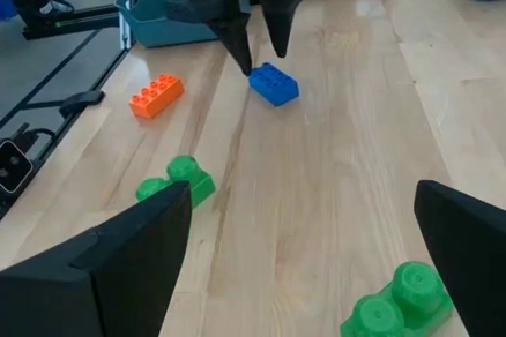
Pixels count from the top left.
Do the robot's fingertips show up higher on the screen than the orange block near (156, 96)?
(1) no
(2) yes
(1)
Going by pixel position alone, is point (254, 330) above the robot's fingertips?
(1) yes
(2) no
(2)
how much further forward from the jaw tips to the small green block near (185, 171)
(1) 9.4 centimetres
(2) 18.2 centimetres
(2)
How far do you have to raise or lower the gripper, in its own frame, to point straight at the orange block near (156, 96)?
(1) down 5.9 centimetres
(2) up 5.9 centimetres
(1)
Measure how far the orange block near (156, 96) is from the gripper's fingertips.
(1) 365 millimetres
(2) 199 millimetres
(1)
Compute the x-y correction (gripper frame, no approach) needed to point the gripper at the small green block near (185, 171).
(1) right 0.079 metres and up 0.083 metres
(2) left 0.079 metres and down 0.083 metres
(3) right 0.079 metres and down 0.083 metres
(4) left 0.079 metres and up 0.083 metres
(2)
